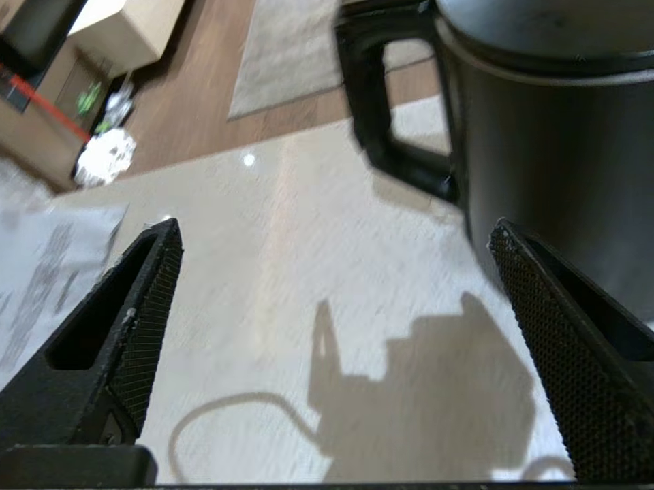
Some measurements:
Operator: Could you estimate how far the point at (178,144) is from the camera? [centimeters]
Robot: 214.4
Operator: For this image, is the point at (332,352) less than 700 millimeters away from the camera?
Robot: Yes
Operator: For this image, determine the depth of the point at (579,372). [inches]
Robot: 3.4
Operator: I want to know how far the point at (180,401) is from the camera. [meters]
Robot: 0.359
